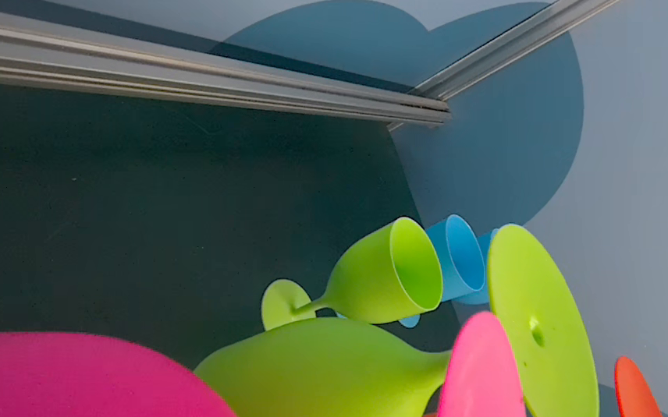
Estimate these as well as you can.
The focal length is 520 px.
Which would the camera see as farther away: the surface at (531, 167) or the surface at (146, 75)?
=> the surface at (531, 167)
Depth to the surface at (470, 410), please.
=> roughly 95 millimeters
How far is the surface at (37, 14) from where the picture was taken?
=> roughly 415 millimeters
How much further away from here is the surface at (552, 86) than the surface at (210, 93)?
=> roughly 259 millimeters
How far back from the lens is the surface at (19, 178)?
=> roughly 430 millimeters
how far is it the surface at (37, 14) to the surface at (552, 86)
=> roughly 634 millimeters
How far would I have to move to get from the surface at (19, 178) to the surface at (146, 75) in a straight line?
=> roughly 109 millimeters
